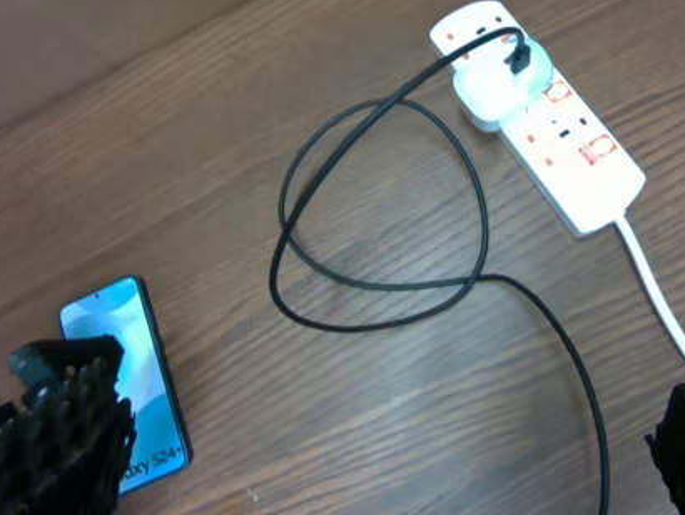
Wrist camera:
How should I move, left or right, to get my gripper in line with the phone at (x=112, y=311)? left
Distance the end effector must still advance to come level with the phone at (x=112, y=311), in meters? 0.291 meters
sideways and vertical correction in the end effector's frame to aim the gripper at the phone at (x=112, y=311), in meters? left by 0.238 meters, then down by 0.185 meters
